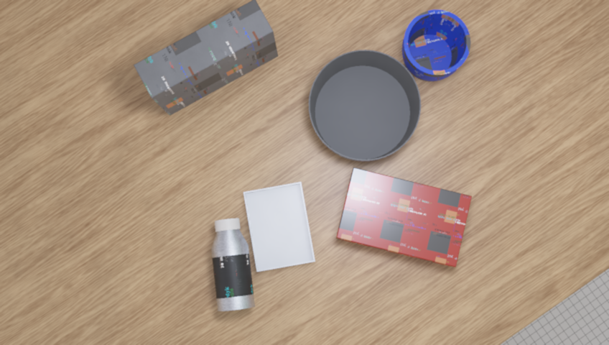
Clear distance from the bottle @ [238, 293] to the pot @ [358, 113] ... 13.7 centimeters
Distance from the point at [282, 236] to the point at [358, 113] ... 17.9 centimeters
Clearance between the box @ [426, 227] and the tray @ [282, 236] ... 3.0 centimeters
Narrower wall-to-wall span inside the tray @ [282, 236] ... 6.9 centimeters
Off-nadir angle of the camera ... 6 degrees
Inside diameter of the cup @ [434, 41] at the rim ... 6.9 centimeters
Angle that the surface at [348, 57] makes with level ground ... 84 degrees
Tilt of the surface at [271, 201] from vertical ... 90 degrees
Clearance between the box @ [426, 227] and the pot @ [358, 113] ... 0.8 centimeters
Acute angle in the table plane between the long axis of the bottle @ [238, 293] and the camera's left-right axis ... 83 degrees
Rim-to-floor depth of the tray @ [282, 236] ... 0.9 centimeters
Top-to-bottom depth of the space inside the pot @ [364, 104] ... 5.2 centimeters
